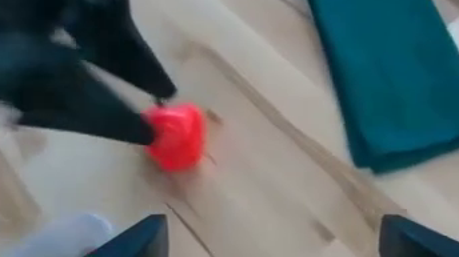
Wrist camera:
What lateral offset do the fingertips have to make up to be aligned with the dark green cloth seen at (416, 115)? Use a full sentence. Relative to the jaws, the side-to-side position of the dark green cloth is 13.7 cm right.
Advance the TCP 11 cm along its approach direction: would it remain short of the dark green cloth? Yes
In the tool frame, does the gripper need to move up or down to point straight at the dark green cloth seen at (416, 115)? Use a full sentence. For pointing at the dark green cloth seen at (416, 115), the required vertical shift in the gripper's own frame is down.
